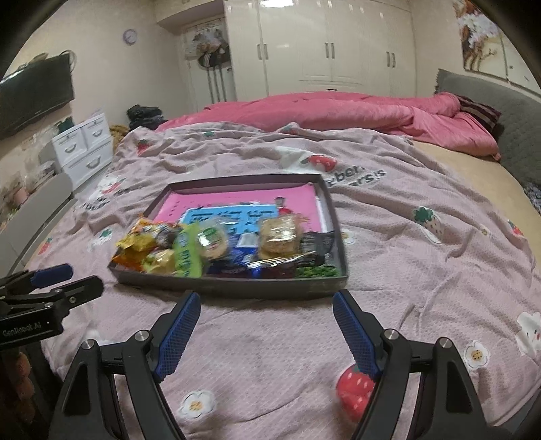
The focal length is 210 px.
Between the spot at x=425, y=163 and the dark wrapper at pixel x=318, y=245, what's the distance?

approx. 41.6 centimeters

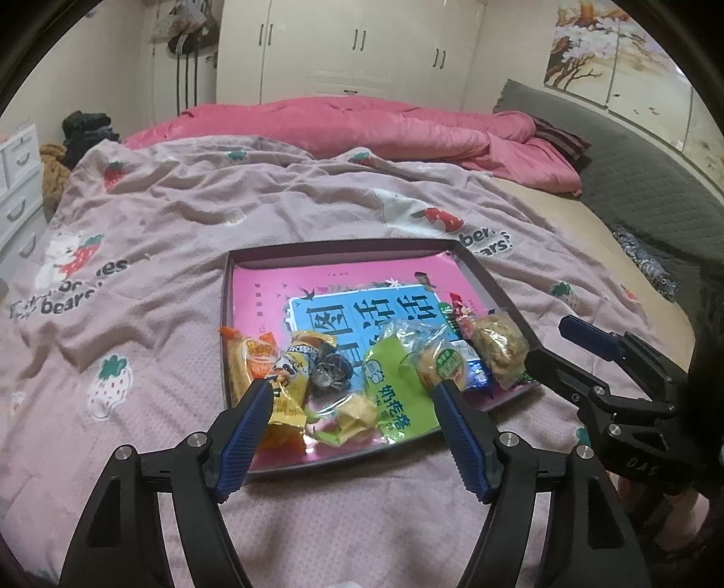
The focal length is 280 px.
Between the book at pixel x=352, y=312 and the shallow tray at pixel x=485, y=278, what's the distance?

approx. 18.2 centimeters

